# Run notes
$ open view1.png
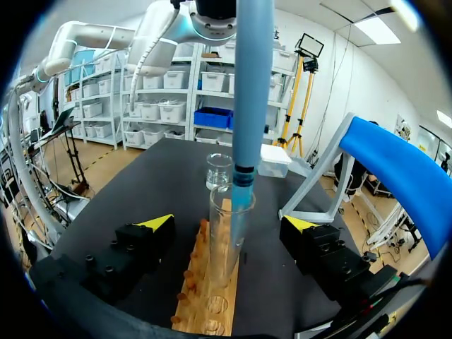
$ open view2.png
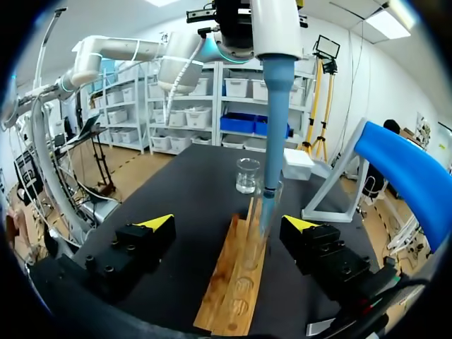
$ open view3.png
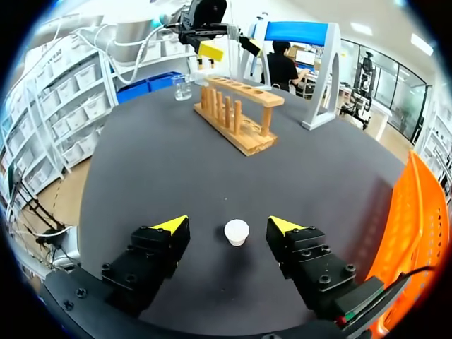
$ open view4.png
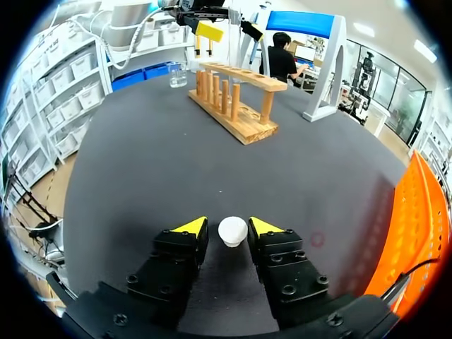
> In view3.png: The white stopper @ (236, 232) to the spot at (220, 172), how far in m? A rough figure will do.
0.1 m
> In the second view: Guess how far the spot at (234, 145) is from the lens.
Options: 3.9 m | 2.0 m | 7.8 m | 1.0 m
2.0 m
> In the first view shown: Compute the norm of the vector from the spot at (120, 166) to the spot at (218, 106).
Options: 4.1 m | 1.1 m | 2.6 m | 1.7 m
1.7 m
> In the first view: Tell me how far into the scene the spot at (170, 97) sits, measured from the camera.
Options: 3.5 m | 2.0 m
2.0 m
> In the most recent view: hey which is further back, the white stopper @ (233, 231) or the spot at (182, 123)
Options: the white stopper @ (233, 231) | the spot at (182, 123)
the spot at (182, 123)
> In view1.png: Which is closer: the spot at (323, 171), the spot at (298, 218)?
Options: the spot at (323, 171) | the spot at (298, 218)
the spot at (323, 171)
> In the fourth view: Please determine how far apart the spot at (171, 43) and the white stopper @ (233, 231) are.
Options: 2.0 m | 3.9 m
2.0 m
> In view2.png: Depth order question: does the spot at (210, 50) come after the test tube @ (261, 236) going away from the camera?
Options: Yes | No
Yes
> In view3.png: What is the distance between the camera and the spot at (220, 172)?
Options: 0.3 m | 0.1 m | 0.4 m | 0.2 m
0.2 m
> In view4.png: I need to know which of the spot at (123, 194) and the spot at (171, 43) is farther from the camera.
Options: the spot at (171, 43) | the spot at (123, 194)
the spot at (171, 43)
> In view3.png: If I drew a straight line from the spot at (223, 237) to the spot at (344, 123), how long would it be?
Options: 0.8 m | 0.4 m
0.4 m
